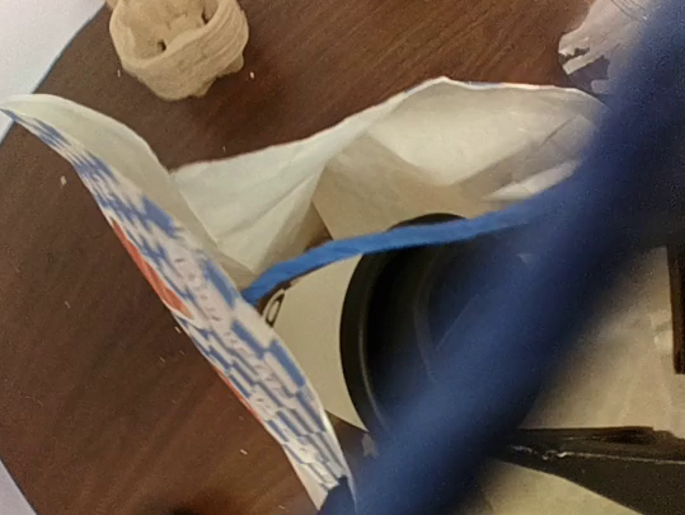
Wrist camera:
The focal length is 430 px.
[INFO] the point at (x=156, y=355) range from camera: 0.375 metres
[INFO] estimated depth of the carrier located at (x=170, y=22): 0.341 metres
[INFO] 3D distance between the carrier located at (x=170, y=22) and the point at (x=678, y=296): 0.428 metres
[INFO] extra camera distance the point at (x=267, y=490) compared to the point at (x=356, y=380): 0.224 metres
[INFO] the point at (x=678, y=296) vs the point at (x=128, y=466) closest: the point at (x=678, y=296)
